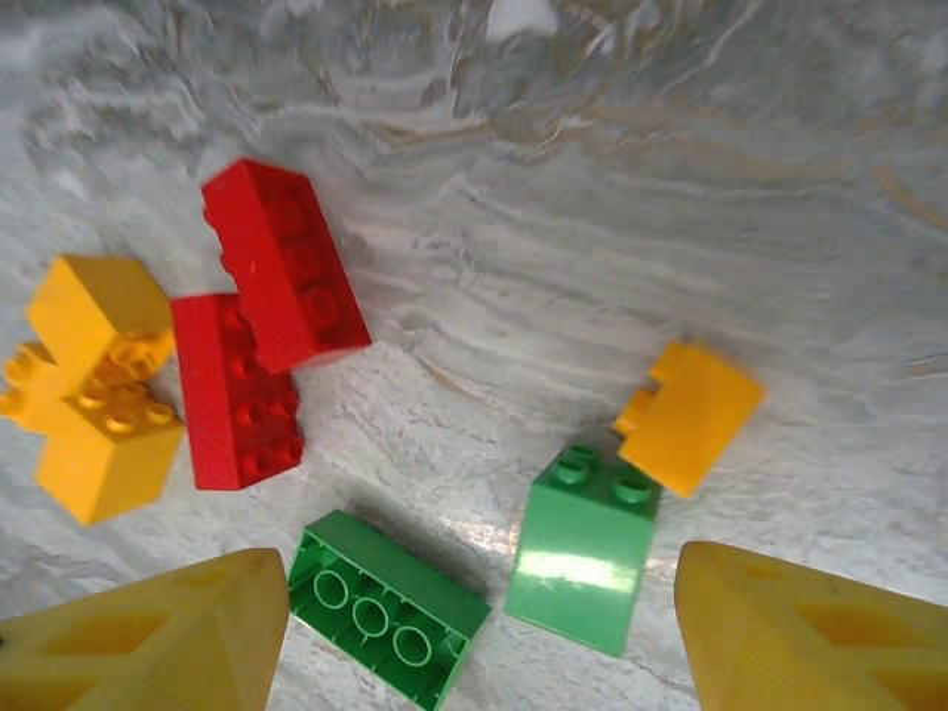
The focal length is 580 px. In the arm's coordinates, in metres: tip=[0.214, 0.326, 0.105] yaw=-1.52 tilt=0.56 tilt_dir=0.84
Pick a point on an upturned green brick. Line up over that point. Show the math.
Upturned green brick: at (387, 606)
Where the gripper would land: (575, 480)
Gap right in the image ≈ -0.063 m
Gap up in the image ≈ -0.048 m
Image right, in the arm's axes = (cos(yaw), sin(yaw)) = (cos(-1.52), sin(-1.52)) = (0.051, -0.999)
Image up, in the arm's axes = (-sin(yaw), cos(yaw)) = (0.999, 0.051)
Move = gap right × image right + gap up × image up = -0.063 × (0.051, -0.999) + (-0.048) × (0.999, 0.051) = (-0.051, 0.060) m
Goal = tip + move = (0.214, 0.326) + (-0.051, 0.060) = (0.163, 0.386) m
Distance to move = √((-0.051)² + 0.060²) = 0.079 m
Lined up before the move (within 0.02 m)? 0.079 ≥ 0.02, so no
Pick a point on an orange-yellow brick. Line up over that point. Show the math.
Orange-yellow brick: at (689, 415)
Where the gripper would land: (575, 480)
Gap right in the image ≈ 0.028 m
Gap up in the image ≈ 0.019 m
Image right, in the arm's axes = (cos(yaw), sin(yaw)) = (cos(-1.52), sin(-1.52)) = (0.051, -0.999)
Image up, in the arm's axes = (-sin(yaw), cos(yaw)) = (0.999, 0.051)
Move = gap right × image right + gap up × image up = 0.028 × (0.051, -0.999) + 0.019 × (0.999, 0.051) = (0.020, -0.027) m
Goal = tip + move = (0.214, 0.326) + (0.020, -0.027) = (0.234, 0.299) m
Distance to move = √(0.020² + (-0.027)²) = 0.034 m
Lined up before the move (within 0.02 m)? 0.034 ≥ 0.02, so no
